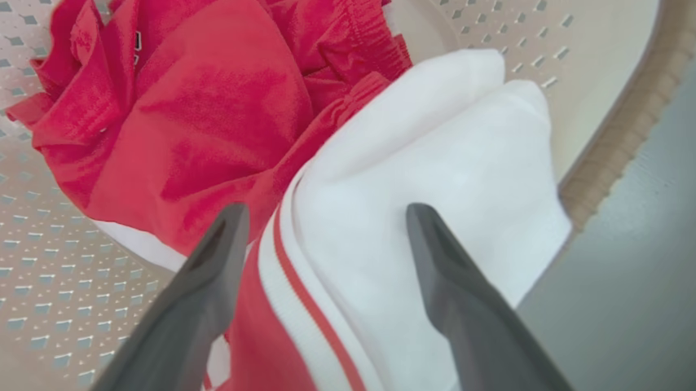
So how far is the red clothing at (x=207, y=97) from the spot at pixel (x=37, y=35)?
(A) 5 centimetres
(B) 10 centimetres
B
camera to the spot at pixel (x=454, y=11) distance pls
(A) 20 centimetres
(B) 36 centimetres
A
What distance is the red clothing at (x=207, y=97) from the camera at?
(A) 73 centimetres
(B) 8 centimetres
(C) 35 centimetres
(D) 17 centimetres
D
What depth would a depth sensor at the camera report for the spot at pixel (x=57, y=339)?
(A) 13 centimetres
(B) 8 centimetres
(C) 19 centimetres
C
How far does the spot at pixel (x=37, y=35) lie from the point of view of this shot?
(A) 10 centimetres
(B) 58 centimetres
(C) 33 centimetres
(D) 18 centimetres
D
Of the spot at pixel (x=658, y=253) and the spot at pixel (x=125, y=184), which is a longer way from the camera?
(A) the spot at pixel (x=125, y=184)
(B) the spot at pixel (x=658, y=253)
B
